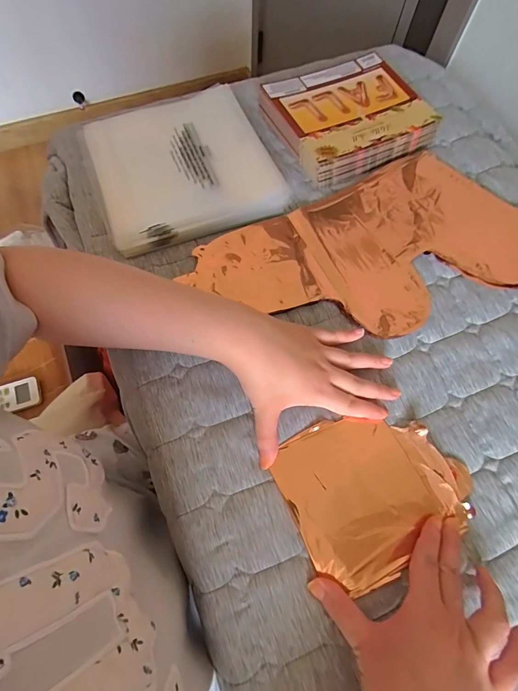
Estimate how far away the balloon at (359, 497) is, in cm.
33.9
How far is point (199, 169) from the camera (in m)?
0.45
